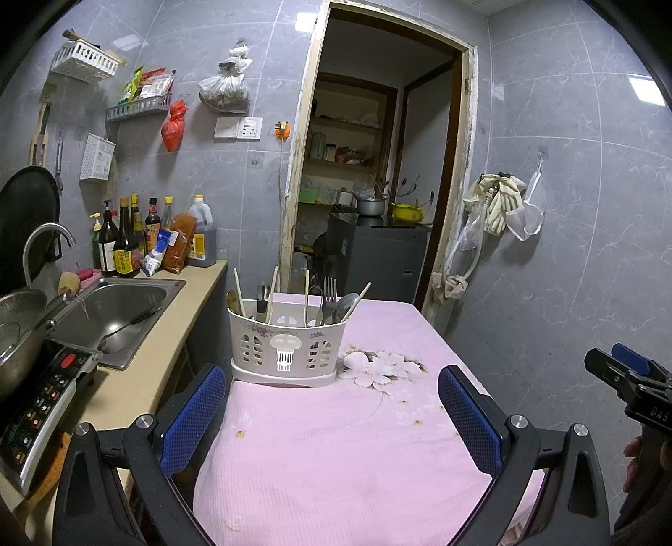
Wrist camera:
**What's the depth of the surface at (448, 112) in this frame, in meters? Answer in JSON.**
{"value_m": 1.185}

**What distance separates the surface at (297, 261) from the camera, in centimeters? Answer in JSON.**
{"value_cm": 195.4}

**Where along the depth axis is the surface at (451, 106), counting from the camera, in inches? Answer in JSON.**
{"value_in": 36.0}

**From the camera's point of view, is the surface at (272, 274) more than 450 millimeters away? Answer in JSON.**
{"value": true}

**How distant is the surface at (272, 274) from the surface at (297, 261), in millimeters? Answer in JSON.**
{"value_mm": 973}

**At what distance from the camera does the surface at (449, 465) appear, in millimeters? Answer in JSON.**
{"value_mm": 282}

